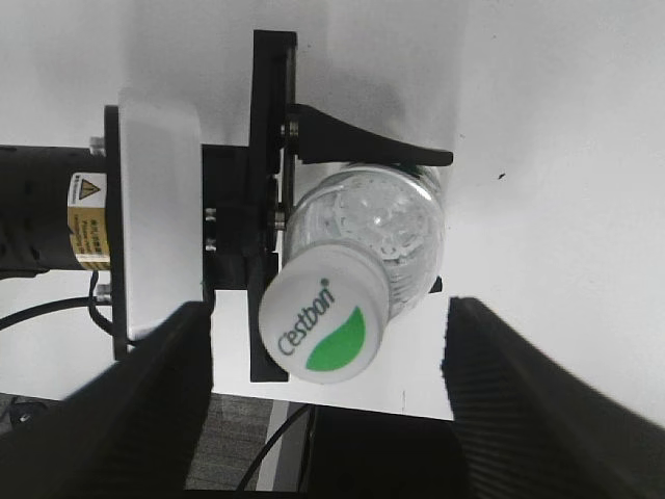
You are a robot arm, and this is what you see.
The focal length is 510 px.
Prompt: Gripper needs clearance from the bottle. Right or left?
[1] left
[2] right
Response: 1

Prompt: what move in the camera's directions, left/right, up/down and forward/back, gets the white cap at pixel (x=326, y=304) to where the bottle at pixel (x=387, y=234) is?
Response: 20 mm to the right, 16 mm up, 57 mm forward

